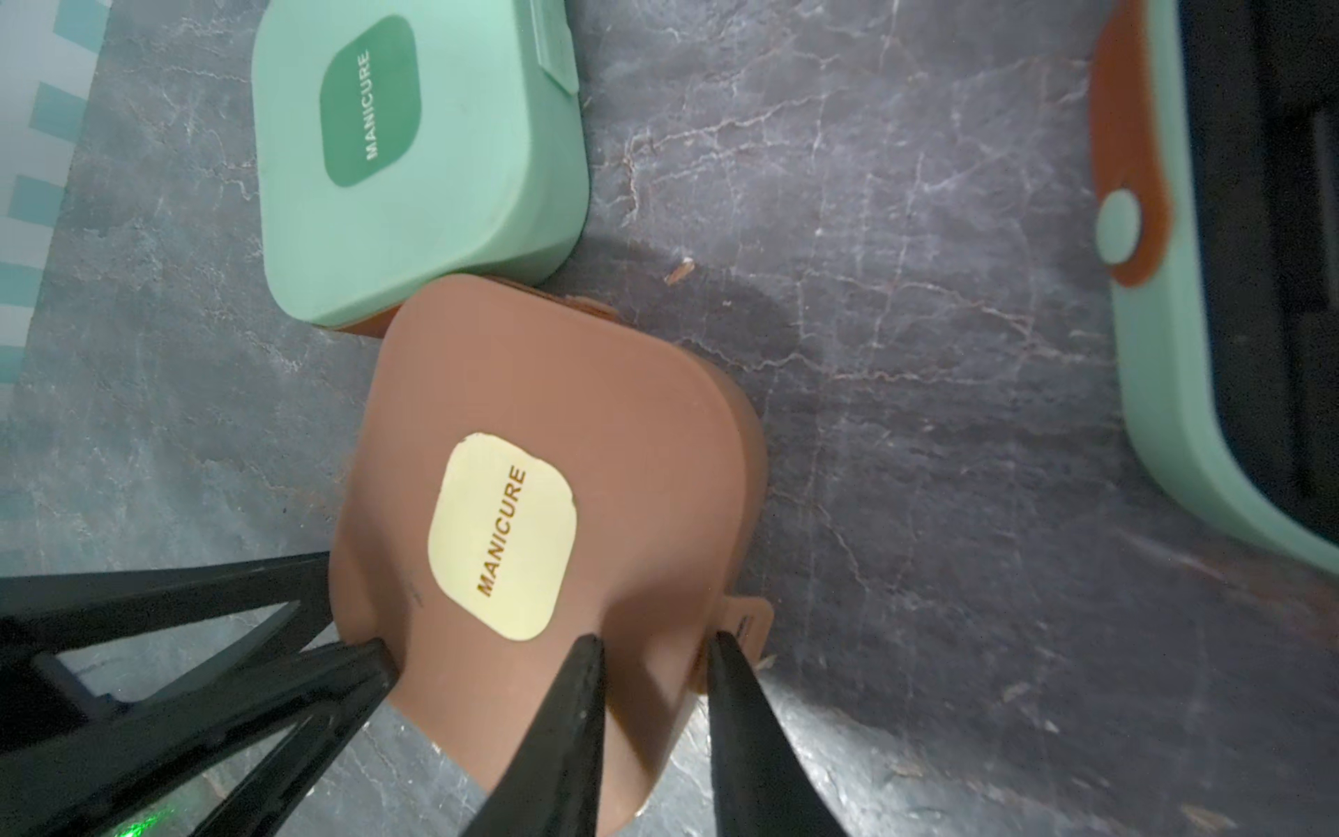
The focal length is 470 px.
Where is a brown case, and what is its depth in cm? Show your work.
Position in the image: (495, 361)
Endpoints: (348, 482), (764, 636)
Span in pixels = sqrt((764 - 348)^2 + (636 - 482)^2) = 444 px
True span ≈ 11.8 cm
Distance = focal length * true span / span in pixels = 470 * 11.8 / 444 = 12.5 cm
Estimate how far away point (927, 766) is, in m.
0.100
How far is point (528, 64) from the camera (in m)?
0.117
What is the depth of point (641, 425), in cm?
10.0
